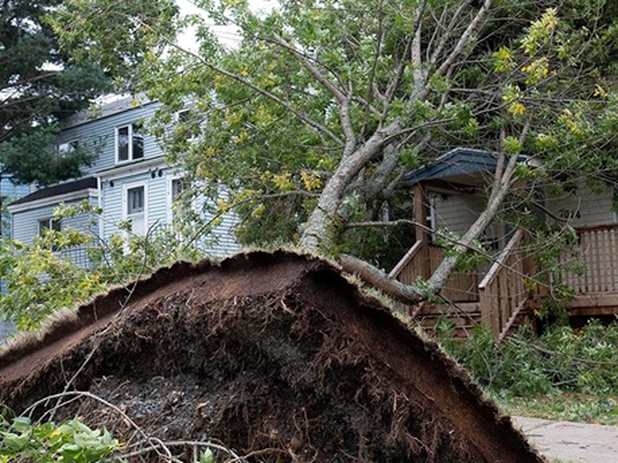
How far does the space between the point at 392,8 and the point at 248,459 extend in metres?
7.15

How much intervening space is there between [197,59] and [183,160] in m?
3.13

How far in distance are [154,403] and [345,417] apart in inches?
32.6

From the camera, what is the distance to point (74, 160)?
868 inches

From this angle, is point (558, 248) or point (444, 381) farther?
point (558, 248)

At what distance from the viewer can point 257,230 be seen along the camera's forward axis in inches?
484

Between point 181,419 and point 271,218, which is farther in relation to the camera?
point 271,218

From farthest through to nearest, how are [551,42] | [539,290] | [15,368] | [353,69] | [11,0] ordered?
[11,0], [539,290], [551,42], [353,69], [15,368]

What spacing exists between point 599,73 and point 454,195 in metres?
3.92

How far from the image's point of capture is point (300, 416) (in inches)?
122

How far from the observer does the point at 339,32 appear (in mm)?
9620

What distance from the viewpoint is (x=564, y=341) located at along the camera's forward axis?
34.0 ft

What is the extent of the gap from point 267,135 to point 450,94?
110 inches

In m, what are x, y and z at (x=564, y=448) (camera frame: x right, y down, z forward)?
(1.75, 1.49, 5.21)

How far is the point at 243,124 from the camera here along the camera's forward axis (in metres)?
10.1

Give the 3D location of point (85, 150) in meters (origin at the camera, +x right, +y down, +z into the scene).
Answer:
(-6.30, -2.31, 22.79)

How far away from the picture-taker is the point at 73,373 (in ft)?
11.3

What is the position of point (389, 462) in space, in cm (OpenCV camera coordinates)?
(33, 94, 316)

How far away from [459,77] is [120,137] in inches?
707

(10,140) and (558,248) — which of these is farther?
(10,140)

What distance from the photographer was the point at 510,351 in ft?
32.6

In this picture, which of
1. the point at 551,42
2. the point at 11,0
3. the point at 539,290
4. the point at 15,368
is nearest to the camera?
the point at 15,368

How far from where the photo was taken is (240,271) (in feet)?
10.1
